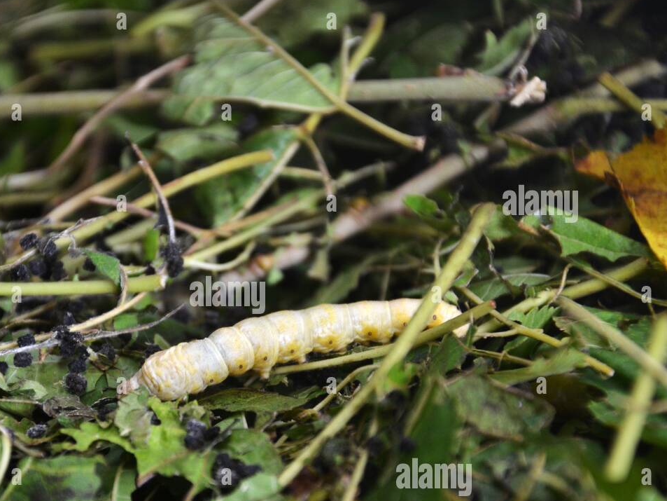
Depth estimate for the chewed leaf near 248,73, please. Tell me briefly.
The distance from the camera to the chewed leaf near 248,73 is 9.0 in.

